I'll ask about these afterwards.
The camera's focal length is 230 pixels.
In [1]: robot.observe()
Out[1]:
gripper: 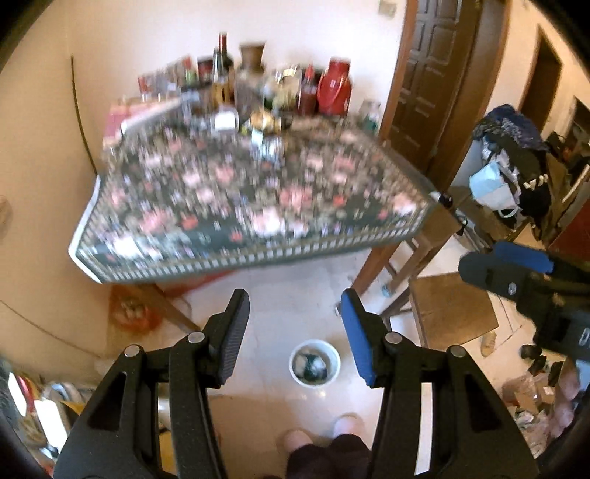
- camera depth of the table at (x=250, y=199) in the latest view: 38.3 cm.
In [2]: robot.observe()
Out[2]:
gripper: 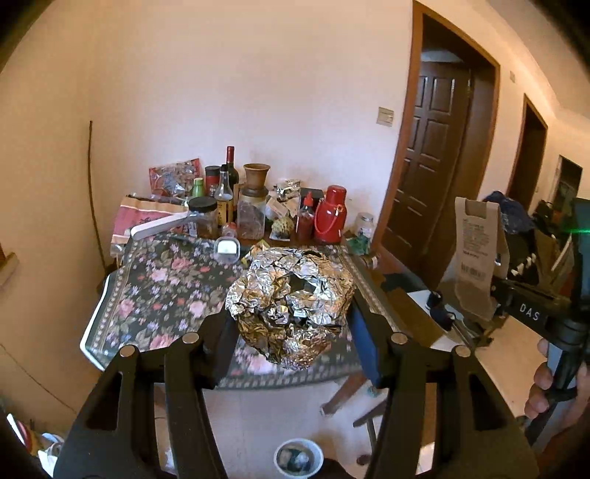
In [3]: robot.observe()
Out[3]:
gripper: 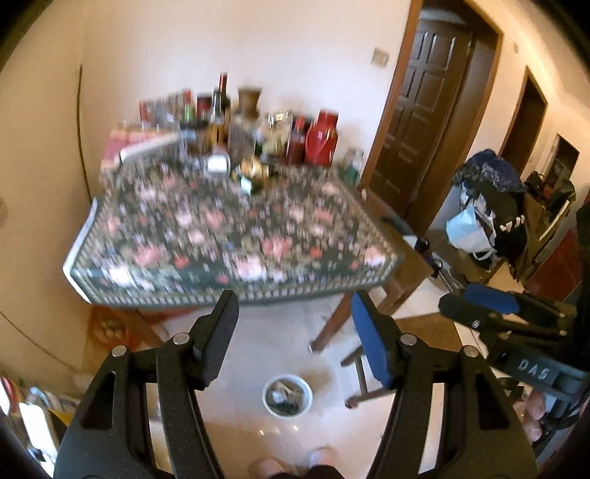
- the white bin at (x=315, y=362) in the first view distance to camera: 74.8 cm.
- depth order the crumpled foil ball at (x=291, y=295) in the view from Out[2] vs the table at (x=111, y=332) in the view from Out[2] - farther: The table.
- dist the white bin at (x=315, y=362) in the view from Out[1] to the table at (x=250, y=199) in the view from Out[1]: 66.1 cm.
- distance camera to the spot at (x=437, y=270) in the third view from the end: 115.3 cm.
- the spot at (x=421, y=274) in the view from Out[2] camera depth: 182.2 cm.
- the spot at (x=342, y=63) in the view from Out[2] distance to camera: 74.3 cm.
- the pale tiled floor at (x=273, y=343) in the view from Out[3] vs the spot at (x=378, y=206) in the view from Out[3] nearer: The pale tiled floor at (x=273, y=343) in the view from Out[3].
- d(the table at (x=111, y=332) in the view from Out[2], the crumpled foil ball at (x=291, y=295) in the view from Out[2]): 50.6 cm.
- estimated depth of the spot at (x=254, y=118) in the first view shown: 52.0 cm.
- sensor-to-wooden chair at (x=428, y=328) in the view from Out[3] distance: 65.1 cm.
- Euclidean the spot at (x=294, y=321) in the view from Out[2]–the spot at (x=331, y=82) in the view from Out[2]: 99.0 cm.
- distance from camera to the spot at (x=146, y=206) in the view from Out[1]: 36.4 cm.
